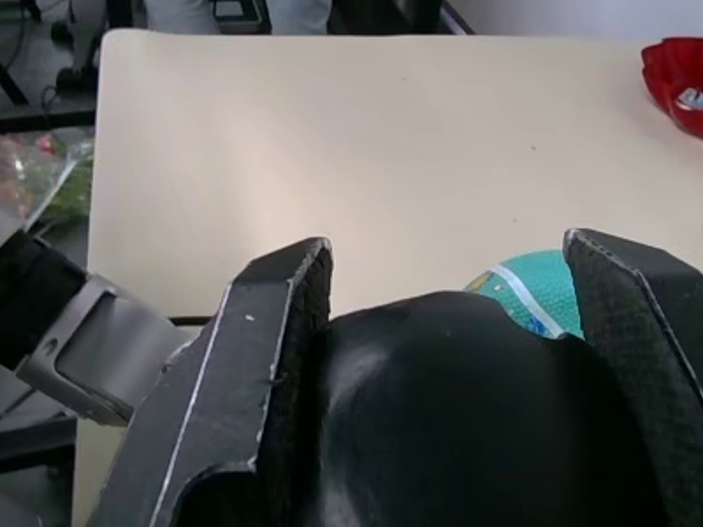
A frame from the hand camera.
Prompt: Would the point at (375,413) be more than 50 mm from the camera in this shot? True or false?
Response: true

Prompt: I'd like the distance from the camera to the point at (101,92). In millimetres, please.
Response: 668 mm

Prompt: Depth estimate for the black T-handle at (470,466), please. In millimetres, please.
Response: 71 mm

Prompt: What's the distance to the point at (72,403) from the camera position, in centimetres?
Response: 34.3 cm

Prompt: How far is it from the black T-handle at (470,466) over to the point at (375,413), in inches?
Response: 0.4 in

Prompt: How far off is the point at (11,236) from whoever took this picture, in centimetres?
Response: 33.0 cm

